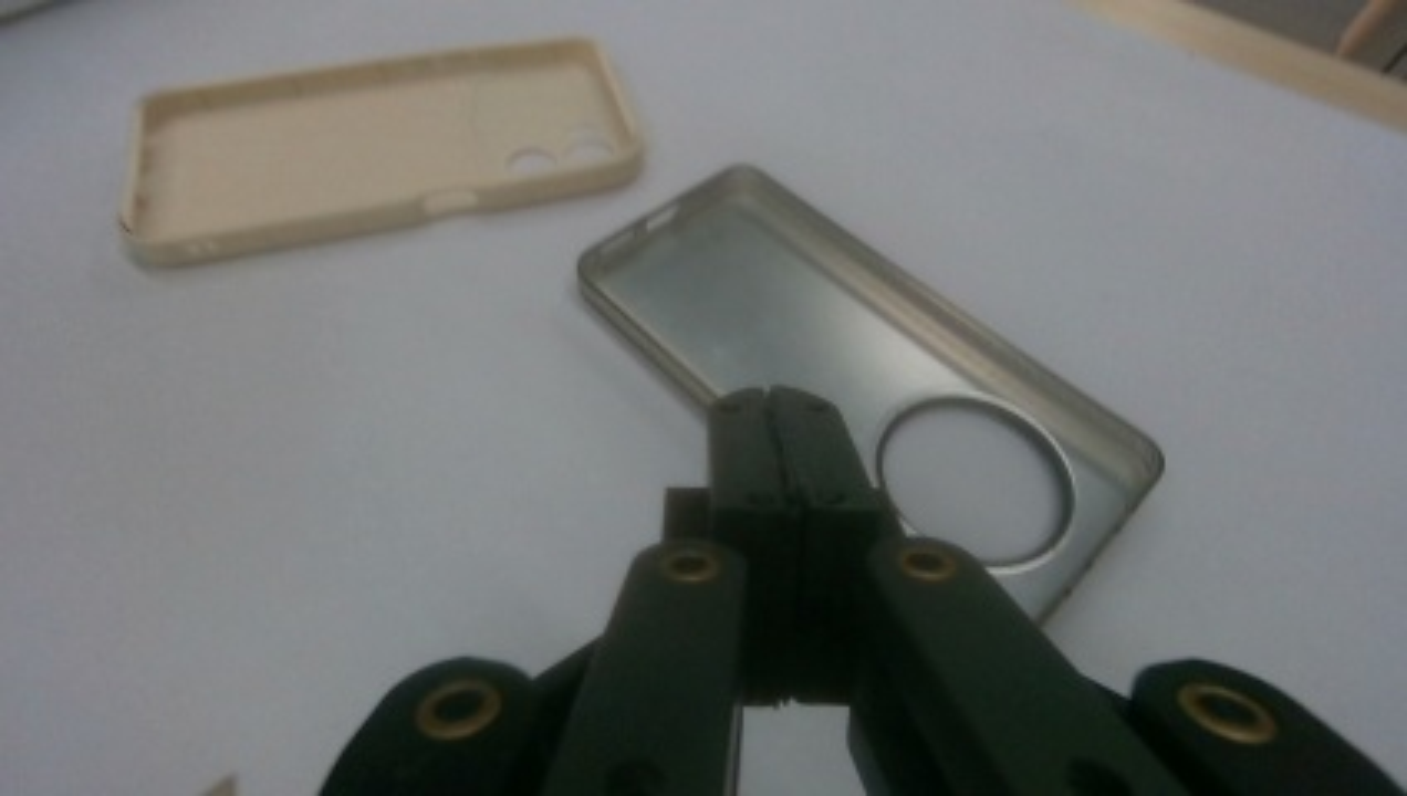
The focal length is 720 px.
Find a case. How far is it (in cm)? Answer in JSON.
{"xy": [350, 150], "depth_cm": 25.4}
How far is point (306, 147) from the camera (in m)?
0.25
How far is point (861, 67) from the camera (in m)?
0.30
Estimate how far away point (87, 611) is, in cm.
16.6
